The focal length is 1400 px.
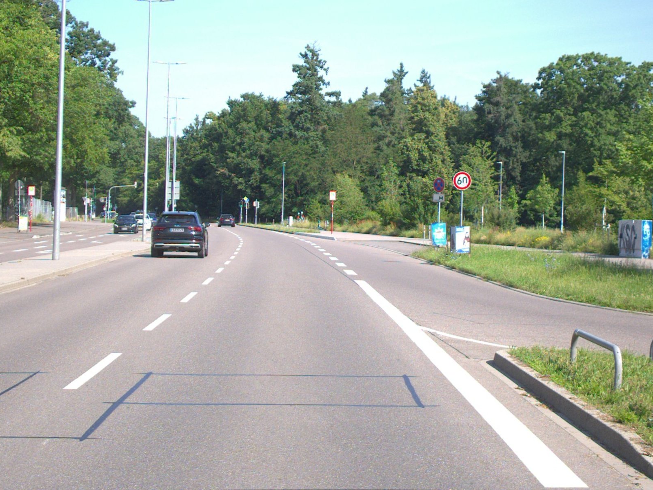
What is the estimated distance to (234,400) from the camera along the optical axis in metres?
11.6

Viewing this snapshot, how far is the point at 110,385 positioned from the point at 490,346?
5.60 metres

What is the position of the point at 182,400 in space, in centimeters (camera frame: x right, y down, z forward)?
(-119, 127, 1155)

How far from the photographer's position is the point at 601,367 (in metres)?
12.7

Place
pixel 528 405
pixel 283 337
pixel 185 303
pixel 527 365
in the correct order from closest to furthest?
pixel 528 405 → pixel 527 365 → pixel 283 337 → pixel 185 303

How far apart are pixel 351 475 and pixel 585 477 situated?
1.40 metres

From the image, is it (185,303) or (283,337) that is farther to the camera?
(185,303)

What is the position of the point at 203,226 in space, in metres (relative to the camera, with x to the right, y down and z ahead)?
(-4.04, -0.62, 46.08)

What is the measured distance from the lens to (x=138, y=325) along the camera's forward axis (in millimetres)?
18680

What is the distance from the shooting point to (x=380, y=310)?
72.6 feet

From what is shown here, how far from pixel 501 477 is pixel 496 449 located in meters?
1.10

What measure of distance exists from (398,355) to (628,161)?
43753mm

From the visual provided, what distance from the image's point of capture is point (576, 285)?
29206mm

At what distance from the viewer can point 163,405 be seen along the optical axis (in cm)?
1116

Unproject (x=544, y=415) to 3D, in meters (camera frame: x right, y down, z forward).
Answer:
(1.70, 1.32, 10.92)

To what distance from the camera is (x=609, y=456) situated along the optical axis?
9.08 meters

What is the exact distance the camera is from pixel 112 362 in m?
14.2

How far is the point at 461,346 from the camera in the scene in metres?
16.4

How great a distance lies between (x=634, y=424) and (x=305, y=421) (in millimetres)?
2444

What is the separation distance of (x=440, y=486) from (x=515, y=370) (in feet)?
20.0

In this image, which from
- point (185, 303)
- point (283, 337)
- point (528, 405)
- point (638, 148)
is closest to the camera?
point (528, 405)

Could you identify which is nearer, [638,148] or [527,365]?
[527,365]
